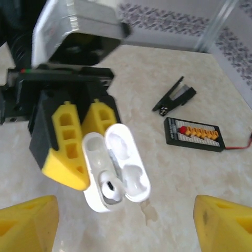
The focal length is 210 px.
Input: What's the depth to the case located at (95, 158)? Reply in plain English.
Output: Somewhere near 15.3 cm.
Input: Say the depth of the earbud located at (110, 189). Reply in plain English.
Output: It's about 14.0 cm away.
Input: From the camera, how far is point (106, 199)? Reply in plain English.
Output: Looks like 14.6 cm.
Input: depth from camera for point (19, 169)
Reply in plain English.
Output: Maybe 35.0 cm.
